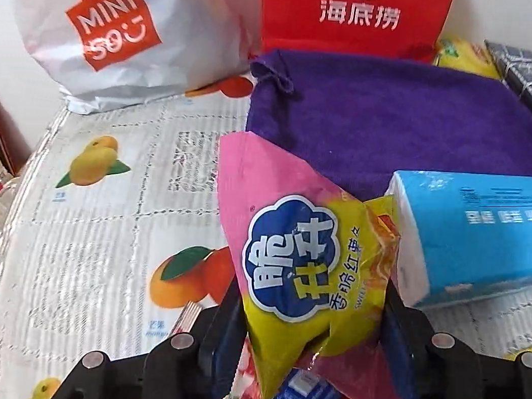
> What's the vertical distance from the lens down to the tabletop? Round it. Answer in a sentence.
The camera is 8 inches above the tabletop.
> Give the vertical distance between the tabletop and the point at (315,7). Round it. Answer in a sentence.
Relative to the tabletop, the height of the point at (315,7) is 4 inches.
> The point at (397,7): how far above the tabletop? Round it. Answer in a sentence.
Relative to the tabletop, the height of the point at (397,7) is 4 inches.
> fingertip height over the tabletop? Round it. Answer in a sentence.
The tool tip's height over the tabletop is 3 inches.
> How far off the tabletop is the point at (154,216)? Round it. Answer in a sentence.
Relative to the tabletop, the height of the point at (154,216) is 0 inches.
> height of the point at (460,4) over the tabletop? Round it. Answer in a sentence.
Relative to the tabletop, the height of the point at (460,4) is 4 inches.
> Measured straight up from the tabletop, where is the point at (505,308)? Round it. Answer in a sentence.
Measured up from the tabletop, the point at (505,308) is at 0 inches.
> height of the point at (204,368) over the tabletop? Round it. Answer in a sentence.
Relative to the tabletop, the height of the point at (204,368) is 5 inches.
